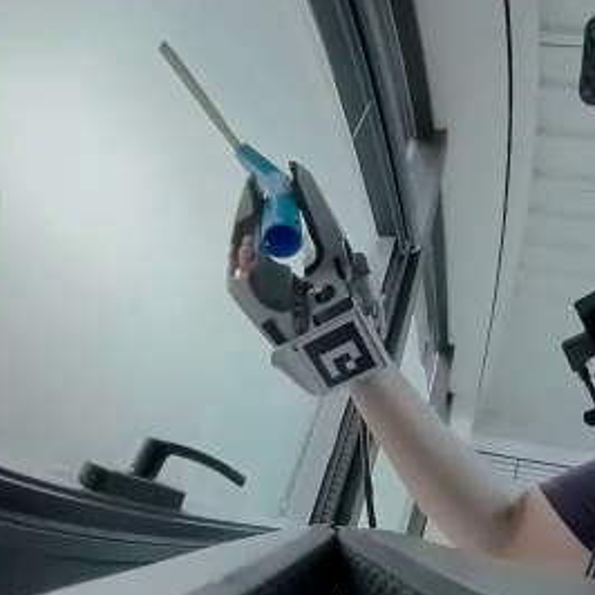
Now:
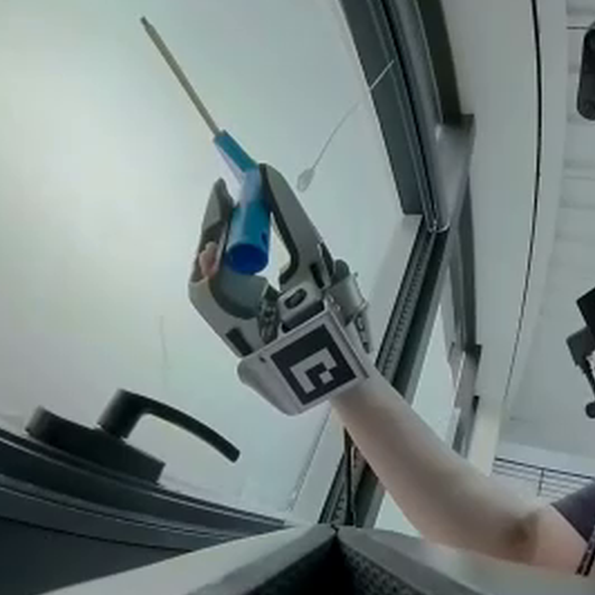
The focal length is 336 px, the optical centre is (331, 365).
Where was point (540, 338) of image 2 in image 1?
[510, 337]
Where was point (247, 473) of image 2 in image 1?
[248, 490]
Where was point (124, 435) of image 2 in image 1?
[153, 475]
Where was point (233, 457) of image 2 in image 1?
[241, 483]
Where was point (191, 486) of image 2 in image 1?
[202, 507]
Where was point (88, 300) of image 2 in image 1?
[114, 363]
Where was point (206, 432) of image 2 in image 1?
[219, 465]
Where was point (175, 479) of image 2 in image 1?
[190, 503]
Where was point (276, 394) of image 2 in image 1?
moved
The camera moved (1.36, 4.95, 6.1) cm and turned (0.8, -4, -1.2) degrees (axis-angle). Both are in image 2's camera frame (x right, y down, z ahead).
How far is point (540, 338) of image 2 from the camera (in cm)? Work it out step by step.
Match in image 1: (510, 337)
Lens distortion: too large to triangulate
Estimated depth ≈ 241.1 cm
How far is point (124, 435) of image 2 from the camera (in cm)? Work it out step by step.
Match in image 1: (153, 475)
Lens distortion: too large to triangulate
Estimated depth ≈ 23.5 cm
